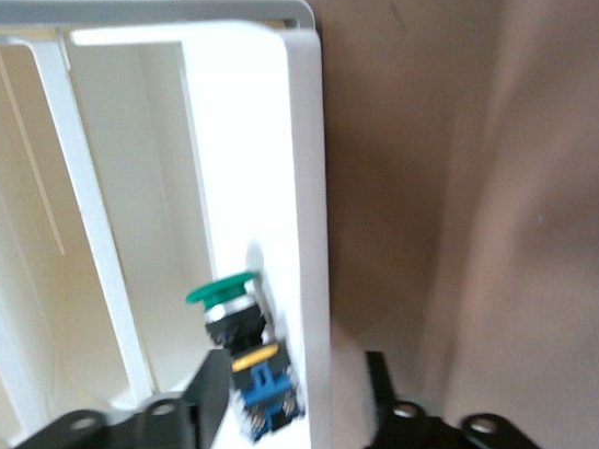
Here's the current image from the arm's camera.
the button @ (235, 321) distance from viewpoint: 20 cm
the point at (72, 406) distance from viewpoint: 32 cm
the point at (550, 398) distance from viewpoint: 17 cm
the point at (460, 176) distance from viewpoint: 19 cm
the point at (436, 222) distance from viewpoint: 21 cm
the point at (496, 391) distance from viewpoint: 20 cm
